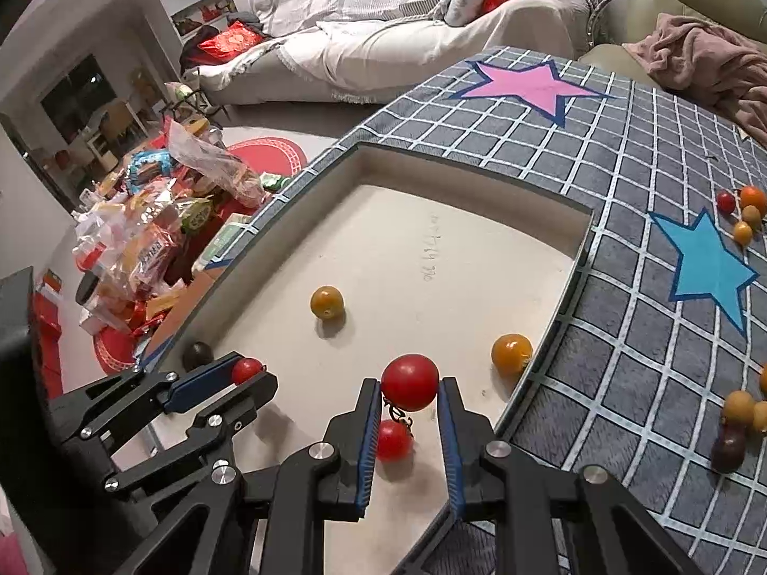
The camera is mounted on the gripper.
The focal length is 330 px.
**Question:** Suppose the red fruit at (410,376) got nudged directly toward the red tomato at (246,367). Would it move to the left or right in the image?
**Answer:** left

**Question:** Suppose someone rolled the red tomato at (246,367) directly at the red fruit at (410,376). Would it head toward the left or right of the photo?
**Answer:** right

